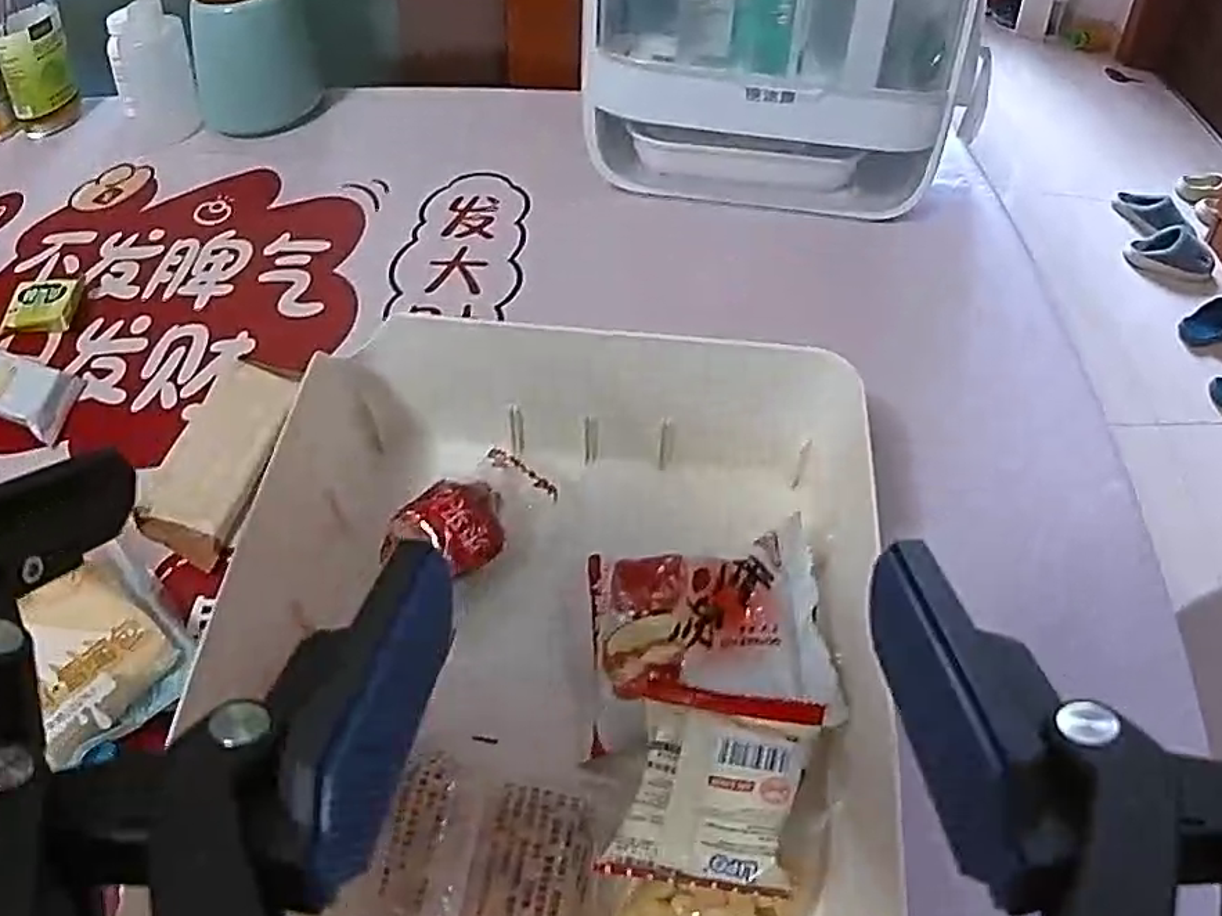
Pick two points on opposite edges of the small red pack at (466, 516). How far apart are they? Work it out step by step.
True span ≈ 4.2 cm
Opposite edges: (439, 480), (496, 557)
Span in pixels = √((496 - 439)² + (557 - 480)²) = 96 px
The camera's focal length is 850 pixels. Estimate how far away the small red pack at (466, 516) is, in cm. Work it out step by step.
Depth = focal length · true span / span in pixels = 850 · 4.2 / 96 = 37.2 cm
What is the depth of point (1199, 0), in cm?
239.3
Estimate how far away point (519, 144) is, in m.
0.627
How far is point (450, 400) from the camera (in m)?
0.394
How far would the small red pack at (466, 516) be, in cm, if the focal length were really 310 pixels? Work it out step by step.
Depth = focal length · true span / span in pixels = 310 · 4.2 / 96 = 13.6 cm
